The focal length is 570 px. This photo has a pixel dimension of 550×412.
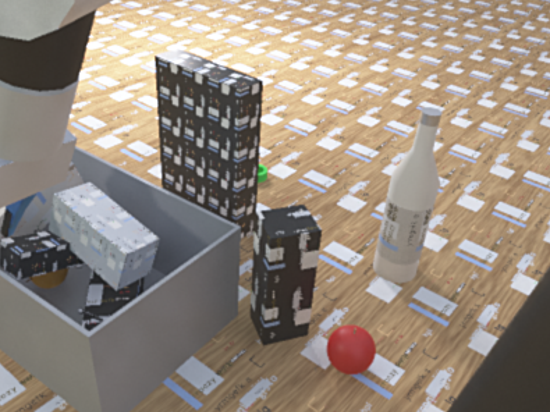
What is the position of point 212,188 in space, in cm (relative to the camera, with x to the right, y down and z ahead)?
(-11.0, -3.1, 101.2)

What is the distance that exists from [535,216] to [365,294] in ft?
1.532

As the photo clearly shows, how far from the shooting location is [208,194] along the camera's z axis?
1026 millimetres

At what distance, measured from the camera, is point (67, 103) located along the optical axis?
32.7 centimetres

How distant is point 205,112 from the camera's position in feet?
3.085

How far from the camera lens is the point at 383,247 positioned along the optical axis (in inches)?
37.42

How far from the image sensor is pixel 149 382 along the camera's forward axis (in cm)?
74.4

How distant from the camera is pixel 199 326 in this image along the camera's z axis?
2.619 ft

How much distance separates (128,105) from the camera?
4.868 ft

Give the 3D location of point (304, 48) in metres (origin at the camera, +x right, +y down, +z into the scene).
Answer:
(0.100, -0.537, 1.946)

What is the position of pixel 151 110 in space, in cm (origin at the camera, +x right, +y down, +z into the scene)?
(-31.5, -24.3, 146.5)

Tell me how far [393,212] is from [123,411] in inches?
19.32

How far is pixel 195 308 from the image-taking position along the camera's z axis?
770 millimetres

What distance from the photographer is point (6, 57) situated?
287 millimetres
